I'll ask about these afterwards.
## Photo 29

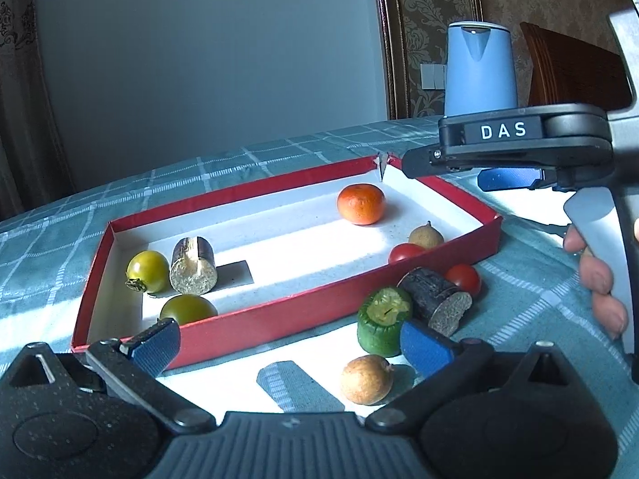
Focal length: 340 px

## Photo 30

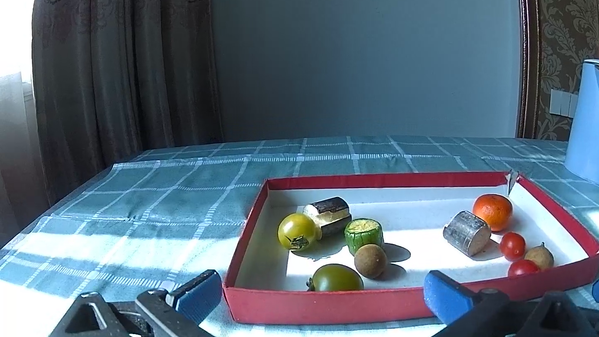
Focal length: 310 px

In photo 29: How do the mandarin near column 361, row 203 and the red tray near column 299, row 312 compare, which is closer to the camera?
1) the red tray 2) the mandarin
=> 1)
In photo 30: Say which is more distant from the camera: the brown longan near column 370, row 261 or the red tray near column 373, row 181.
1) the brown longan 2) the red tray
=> 2)
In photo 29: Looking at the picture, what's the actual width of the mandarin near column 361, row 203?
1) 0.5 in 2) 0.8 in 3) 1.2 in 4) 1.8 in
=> 4)
